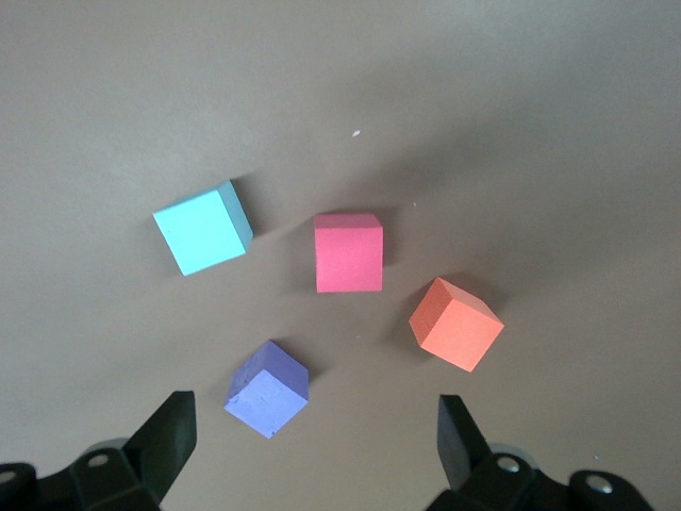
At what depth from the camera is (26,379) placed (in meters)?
0.45

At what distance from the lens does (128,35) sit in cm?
35.1

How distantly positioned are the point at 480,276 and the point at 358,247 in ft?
0.53

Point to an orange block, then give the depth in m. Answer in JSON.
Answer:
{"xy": [455, 324], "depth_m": 0.398}

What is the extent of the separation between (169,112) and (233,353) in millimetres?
255

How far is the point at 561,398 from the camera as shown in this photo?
1.672 feet

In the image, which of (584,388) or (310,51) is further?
(584,388)

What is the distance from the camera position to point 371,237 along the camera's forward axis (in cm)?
36.4

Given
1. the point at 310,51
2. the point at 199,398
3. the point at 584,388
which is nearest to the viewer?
the point at 310,51

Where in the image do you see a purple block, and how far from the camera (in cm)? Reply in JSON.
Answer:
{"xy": [267, 389], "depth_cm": 40.6}

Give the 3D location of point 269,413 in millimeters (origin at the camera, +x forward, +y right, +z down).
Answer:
(415, -75, 155)

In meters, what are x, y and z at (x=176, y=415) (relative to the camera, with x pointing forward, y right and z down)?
(0.133, -0.054, 0.050)

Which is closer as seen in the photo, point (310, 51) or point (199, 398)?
point (310, 51)

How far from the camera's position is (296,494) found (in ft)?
1.73

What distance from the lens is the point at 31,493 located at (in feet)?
0.32

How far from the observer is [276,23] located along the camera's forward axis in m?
0.36

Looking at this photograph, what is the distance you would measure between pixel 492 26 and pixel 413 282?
25.5 cm

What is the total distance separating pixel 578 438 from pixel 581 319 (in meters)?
0.17

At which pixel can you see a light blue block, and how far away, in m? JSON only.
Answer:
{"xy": [200, 227], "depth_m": 0.346}

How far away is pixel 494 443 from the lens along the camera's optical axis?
20.66 inches
